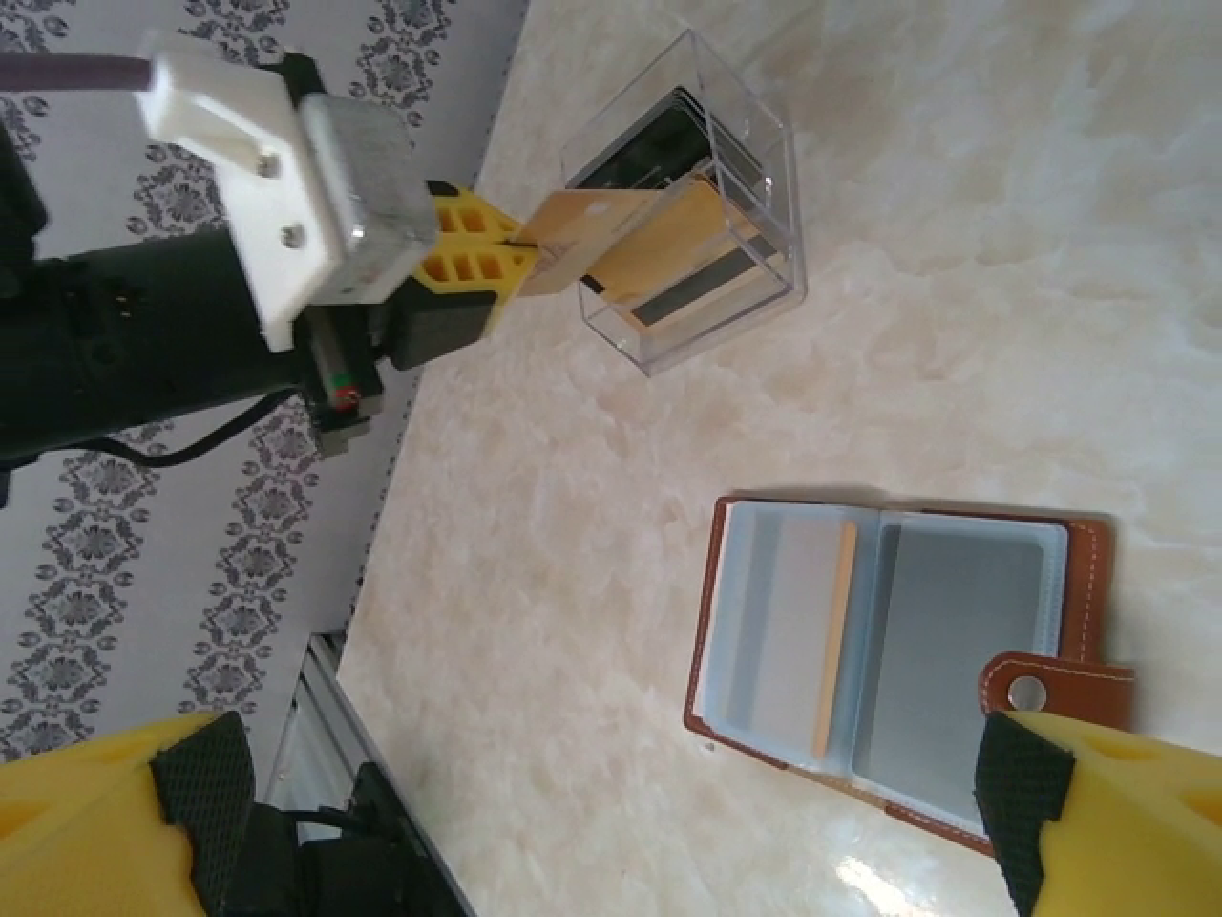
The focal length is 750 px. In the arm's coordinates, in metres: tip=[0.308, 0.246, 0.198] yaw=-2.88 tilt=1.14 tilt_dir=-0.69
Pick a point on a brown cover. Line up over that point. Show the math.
Brown cover: pixel (1089, 688)
Going straight down, the gripper lands at: (1154, 753)
Error right in the image ≈ -0.004 m
Error up in the image ≈ 0.016 m
Image right, in the arm's axes = (cos(yaw), sin(yaw)) = (cos(-2.88), sin(-2.88)) = (-0.966, -0.259)
Image up, in the arm's axes = (-sin(yaw), cos(yaw)) = (0.259, -0.966)
Move = error right × image right + error up × image up = -0.004 × (-0.966, -0.259) + 0.016 × (0.259, -0.966) = (0.008, -0.014) m
Goal = tip + move = (0.308, 0.246) + (0.008, -0.014) = (0.316, 0.232) m
Length of the move = √(0.008² + (-0.014)²) = 0.016 m
Lined up to begin with (within 0.02 m)? 0.016 < 0.02, so yes
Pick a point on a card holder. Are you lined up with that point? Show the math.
Card holder: pixel (860, 686)
Going straight down, the gripper lands at: (1154, 753)
Error right in the image ≈ -0.081 m
Error up in the image ≈ 0.024 m
Image right, in the arm's axes = (cos(yaw), sin(yaw)) = (cos(-2.88), sin(-2.88)) = (-0.966, -0.259)
Image up, in the arm's axes = (-sin(yaw), cos(yaw)) = (0.259, -0.966)
Move = error right × image right + error up × image up = -0.081 × (-0.966, -0.259) + 0.024 × (0.259, -0.966) = (0.084, -0.002) m
Goal = tip + move = (0.308, 0.246) + (0.084, -0.002) = (0.392, 0.244) m
Length of the move = √(0.084² + (-0.002)²) = 0.084 m
Lined up (within 0.02 m)? 0.084 ≥ 0.02, so no
